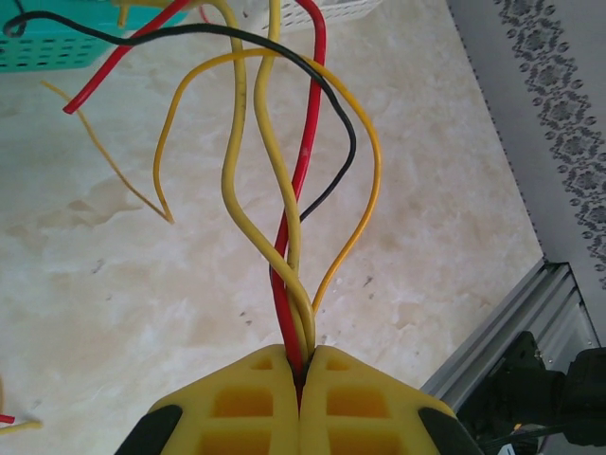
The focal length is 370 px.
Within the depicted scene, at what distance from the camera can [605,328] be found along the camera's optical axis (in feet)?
2.109

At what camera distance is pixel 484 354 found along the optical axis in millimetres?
466

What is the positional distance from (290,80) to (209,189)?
0.493 feet

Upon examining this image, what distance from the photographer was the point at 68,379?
223 mm

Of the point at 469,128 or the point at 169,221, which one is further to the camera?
the point at 469,128

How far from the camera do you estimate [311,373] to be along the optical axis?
0.247 feet

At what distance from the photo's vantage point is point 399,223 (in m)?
0.419

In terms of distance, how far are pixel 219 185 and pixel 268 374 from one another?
24.5 centimetres

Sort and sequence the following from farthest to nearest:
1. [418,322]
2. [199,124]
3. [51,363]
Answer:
[418,322]
[199,124]
[51,363]

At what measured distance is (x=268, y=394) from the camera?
7.1 centimetres

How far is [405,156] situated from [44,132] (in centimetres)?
36.4

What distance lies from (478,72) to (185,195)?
60.8 centimetres

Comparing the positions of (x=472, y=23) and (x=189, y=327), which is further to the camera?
(x=472, y=23)

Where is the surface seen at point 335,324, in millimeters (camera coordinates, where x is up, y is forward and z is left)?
(-86, 342, -36)

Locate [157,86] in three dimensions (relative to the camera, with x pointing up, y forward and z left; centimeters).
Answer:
(11.3, 29.1, 10.9)

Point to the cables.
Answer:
(294, 250)

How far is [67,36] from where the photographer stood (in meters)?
0.199

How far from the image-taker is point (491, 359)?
465 millimetres
